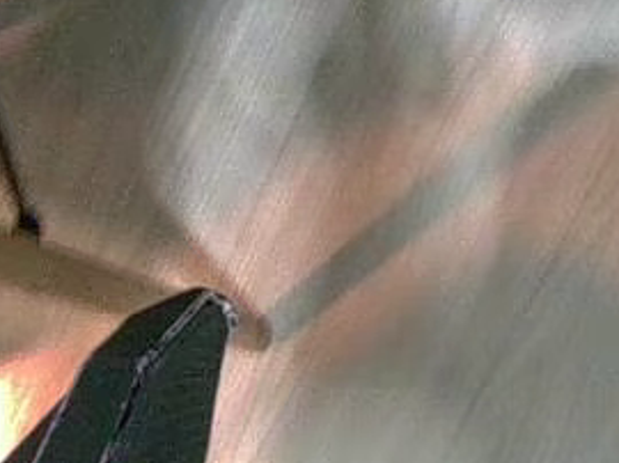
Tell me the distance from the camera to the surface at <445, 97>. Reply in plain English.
Maybe 54.9 cm.
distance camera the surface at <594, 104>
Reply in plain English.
Roughly 51.2 cm from the viewpoint.
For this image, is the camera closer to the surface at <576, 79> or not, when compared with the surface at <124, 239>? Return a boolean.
True
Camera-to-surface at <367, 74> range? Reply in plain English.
I'd estimate 56.8 cm.
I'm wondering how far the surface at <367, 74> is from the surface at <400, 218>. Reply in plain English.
I'd say 9.0 cm.
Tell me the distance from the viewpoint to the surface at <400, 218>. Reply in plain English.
55.9 cm, roughly.
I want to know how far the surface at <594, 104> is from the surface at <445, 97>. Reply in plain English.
Roughly 8.8 cm in a straight line.
